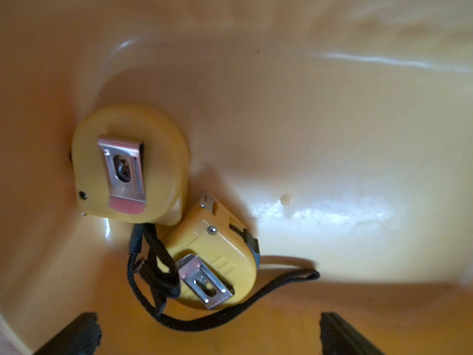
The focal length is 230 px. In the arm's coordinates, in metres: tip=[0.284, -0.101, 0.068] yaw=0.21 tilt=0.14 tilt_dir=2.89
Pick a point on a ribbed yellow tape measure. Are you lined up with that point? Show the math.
Ribbed yellow tape measure: pixel (210, 258)
Where the gripper would land: (209, 276)
Error right in the picture ≈ 0.001 m
Error up in the picture ≈ 0.010 m
Picture right, in the arm's axes = (cos(yaw), sin(yaw)) = (cos(0.21), sin(0.21)) = (0.978, 0.208)
Picture up, in the arm's axes = (-sin(yaw), cos(yaw)) = (-0.208, 0.978)
Move = error right × picture right + error up × picture up = 0.001 × (0.978, 0.208) + 0.010 × (-0.208, 0.978) = (-0.001, 0.010) m
Target = tip + move = (0.284, -0.101) + (-0.001, 0.010) = (0.283, -0.091) m
Length of the move = √((-0.001)² + 0.010²) = 0.010 m
Lined up (within 0.02 m)? 0.010 < 0.02, so yes
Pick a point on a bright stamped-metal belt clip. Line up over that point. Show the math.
Bright stamped-metal belt clip: pixel (123, 169)
Where the gripper would land: (209, 276)
Error right in the picture ≈ -0.040 m
Error up in the picture ≈ 0.053 m
Picture right, in the arm's axes = (cos(yaw), sin(yaw)) = (cos(0.21), sin(0.21)) = (0.978, 0.208)
Picture up, in the arm's axes = (-sin(yaw), cos(yaw)) = (-0.208, 0.978)
Move = error right × picture right + error up × picture up = -0.040 × (0.978, 0.208) + 0.053 × (-0.208, 0.978) = (-0.050, 0.044) m
Target = tip + move = (0.284, -0.101) + (-0.050, 0.044) = (0.234, -0.057) m
Length of the move = √((-0.050)² + 0.044²) = 0.067 m
Lined up before the move (within 0.02 m)? 0.067 ≥ 0.02, so no
